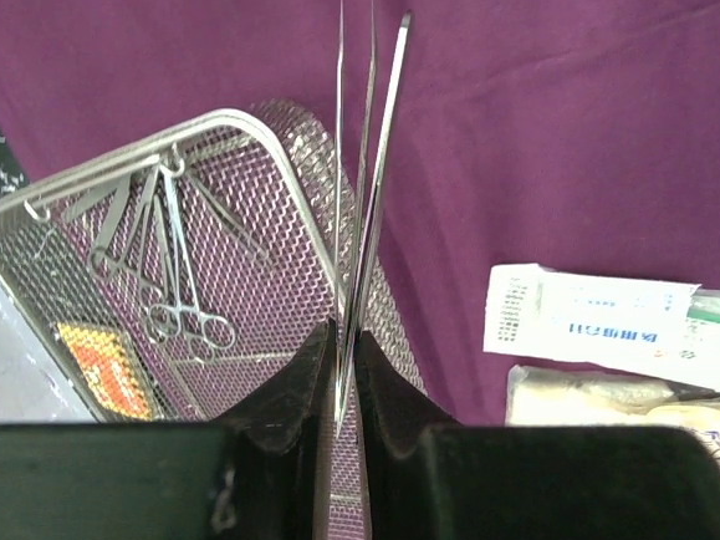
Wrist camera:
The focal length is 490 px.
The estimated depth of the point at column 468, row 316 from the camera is 28 centimetres.
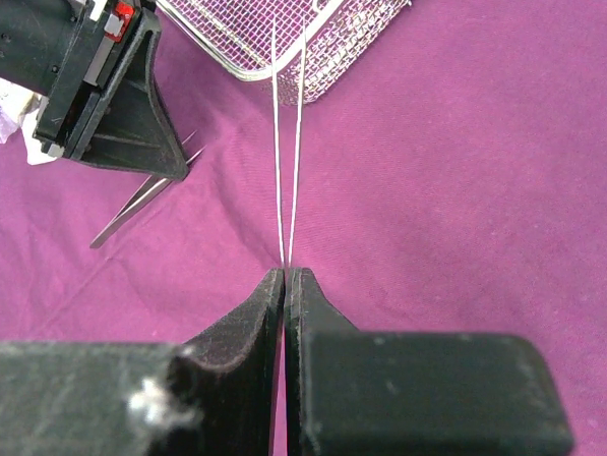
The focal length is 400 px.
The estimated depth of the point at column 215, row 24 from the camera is 32 centimetres.
